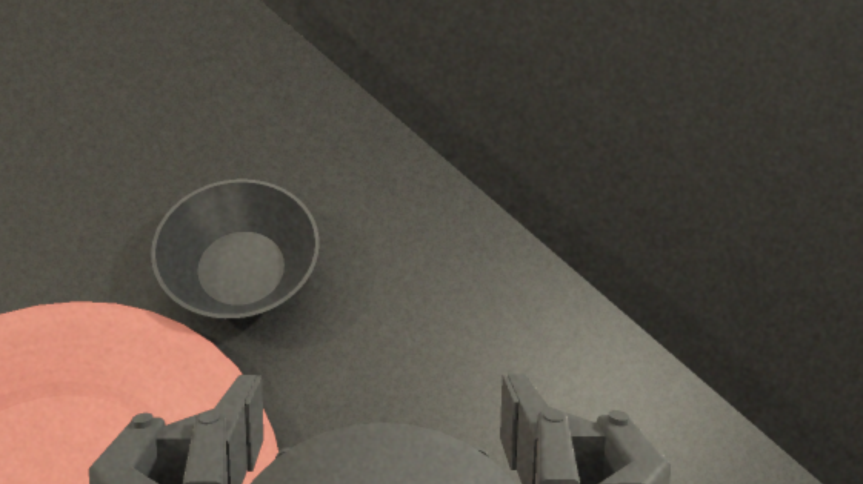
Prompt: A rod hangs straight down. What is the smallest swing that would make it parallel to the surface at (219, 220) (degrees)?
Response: 38

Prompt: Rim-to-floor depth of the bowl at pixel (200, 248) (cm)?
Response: 3.1

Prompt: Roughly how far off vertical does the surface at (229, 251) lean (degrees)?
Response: 90

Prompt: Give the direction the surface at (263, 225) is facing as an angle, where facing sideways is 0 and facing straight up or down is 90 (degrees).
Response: 39

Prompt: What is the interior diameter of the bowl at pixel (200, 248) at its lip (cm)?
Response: 10.4

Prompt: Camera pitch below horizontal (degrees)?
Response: 56

